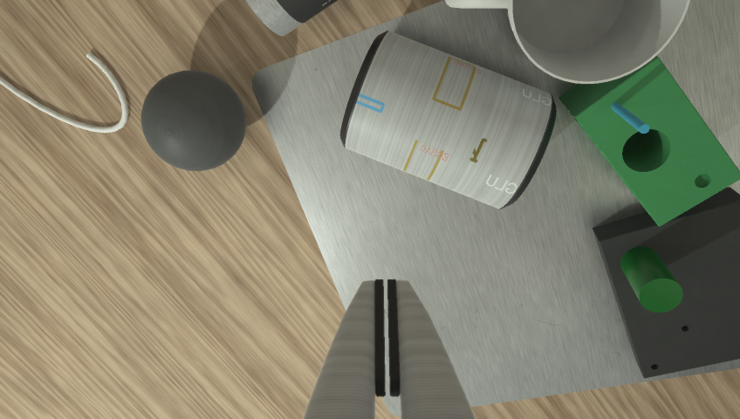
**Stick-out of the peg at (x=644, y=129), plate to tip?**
5.1 cm

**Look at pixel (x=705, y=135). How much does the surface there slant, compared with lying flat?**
0 deg

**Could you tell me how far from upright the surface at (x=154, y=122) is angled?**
69 deg

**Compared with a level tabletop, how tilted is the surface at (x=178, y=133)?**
9 deg

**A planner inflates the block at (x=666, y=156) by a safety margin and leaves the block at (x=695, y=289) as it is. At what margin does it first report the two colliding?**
1.7 cm

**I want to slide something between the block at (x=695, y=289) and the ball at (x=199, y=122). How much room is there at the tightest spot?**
24.7 cm

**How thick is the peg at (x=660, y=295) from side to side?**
2.4 cm

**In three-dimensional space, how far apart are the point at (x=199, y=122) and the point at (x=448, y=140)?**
15.2 cm

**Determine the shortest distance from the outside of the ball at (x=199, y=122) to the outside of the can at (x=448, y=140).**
7.0 cm

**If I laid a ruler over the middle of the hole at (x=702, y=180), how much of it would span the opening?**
0.8 cm

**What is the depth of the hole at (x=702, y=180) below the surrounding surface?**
0.4 cm

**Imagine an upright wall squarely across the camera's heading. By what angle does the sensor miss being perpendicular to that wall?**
25 deg

